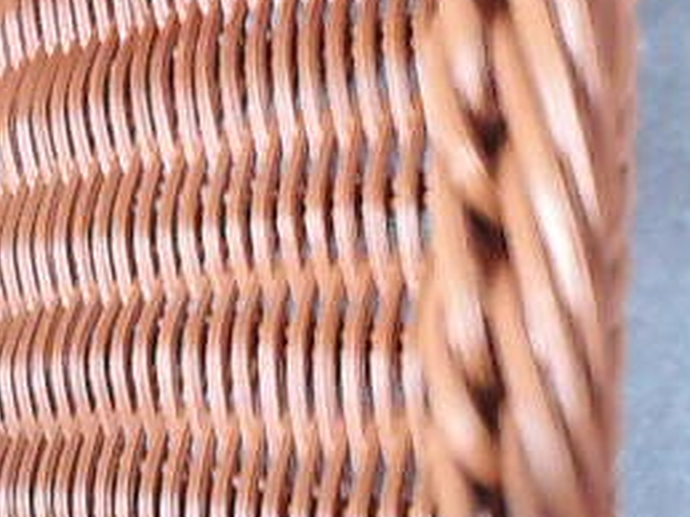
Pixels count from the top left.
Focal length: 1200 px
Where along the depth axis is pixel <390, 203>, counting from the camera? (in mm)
about 202 millimeters

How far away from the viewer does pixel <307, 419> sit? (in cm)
about 20.2 centimeters

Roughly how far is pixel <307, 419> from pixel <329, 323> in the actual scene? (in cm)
about 1.6 centimeters

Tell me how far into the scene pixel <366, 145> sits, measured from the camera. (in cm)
about 20.8 centimeters

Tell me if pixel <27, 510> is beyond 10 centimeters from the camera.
yep

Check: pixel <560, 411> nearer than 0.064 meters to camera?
nope

